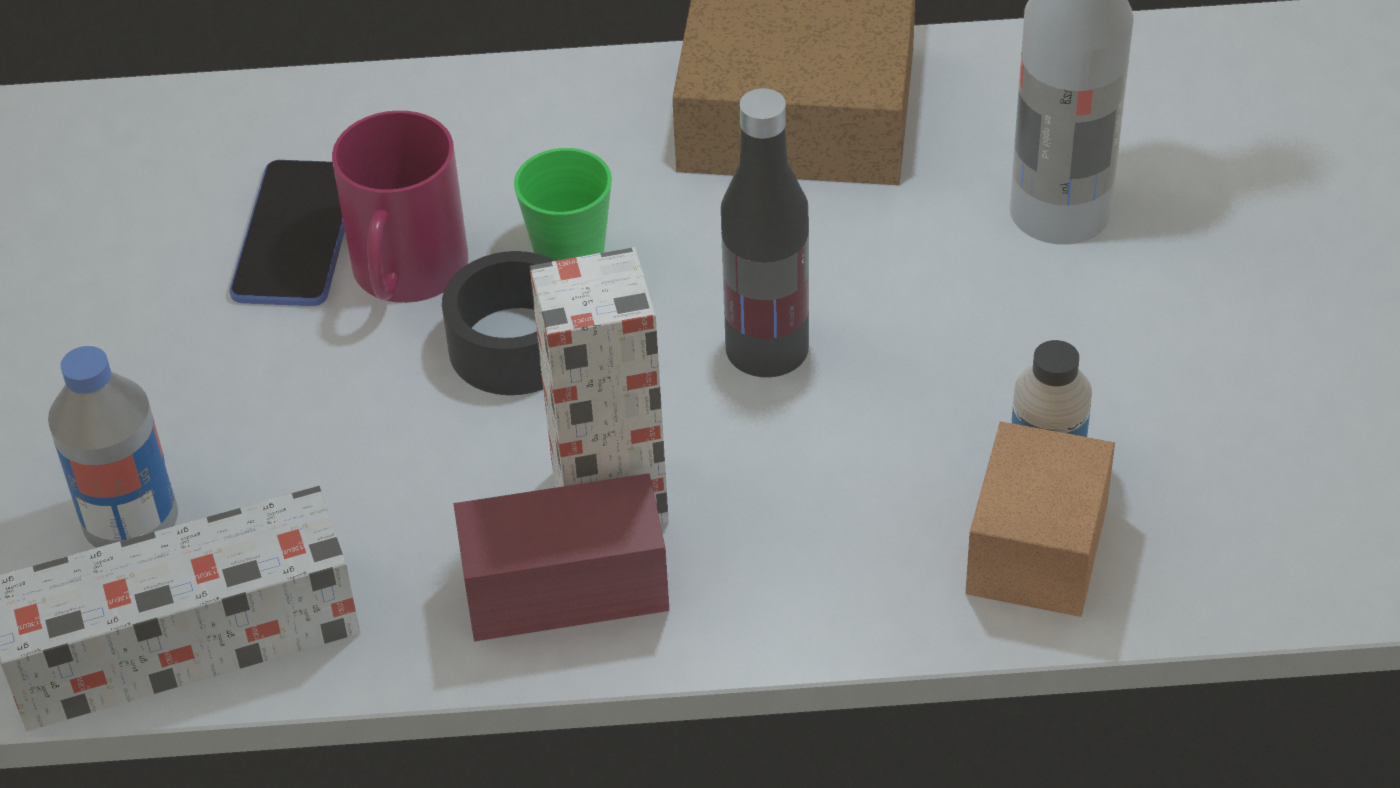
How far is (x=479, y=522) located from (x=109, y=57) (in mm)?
1825

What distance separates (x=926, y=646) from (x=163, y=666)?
0.490m

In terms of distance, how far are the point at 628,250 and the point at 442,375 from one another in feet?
0.860

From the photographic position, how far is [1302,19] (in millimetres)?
2115

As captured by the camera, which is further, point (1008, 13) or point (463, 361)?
point (1008, 13)

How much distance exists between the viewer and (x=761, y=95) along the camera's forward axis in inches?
67.86

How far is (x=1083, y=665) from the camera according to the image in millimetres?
1690

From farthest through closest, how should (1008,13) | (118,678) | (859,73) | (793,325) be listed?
1. (1008,13)
2. (859,73)
3. (793,325)
4. (118,678)

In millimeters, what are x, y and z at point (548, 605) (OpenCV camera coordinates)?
(-98, 137, 1703)

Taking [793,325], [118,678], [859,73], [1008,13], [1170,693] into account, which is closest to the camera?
[118,678]

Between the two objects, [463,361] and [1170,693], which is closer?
[463,361]

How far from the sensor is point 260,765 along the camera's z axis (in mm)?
2599

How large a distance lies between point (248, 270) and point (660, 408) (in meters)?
0.411

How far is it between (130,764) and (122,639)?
1.001 m

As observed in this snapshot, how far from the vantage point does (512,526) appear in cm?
169.6

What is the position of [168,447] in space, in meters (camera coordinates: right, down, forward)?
(-0.372, 0.037, 1.841)

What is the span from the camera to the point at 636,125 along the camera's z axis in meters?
2.054

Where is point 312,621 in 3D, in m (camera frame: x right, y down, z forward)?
(-0.250, 0.147, 1.699)

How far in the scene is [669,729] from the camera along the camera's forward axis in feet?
8.573

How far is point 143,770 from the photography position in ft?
8.529

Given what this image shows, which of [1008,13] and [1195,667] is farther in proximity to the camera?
[1008,13]

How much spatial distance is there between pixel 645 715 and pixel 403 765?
946 mm

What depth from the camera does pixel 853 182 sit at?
2.001m
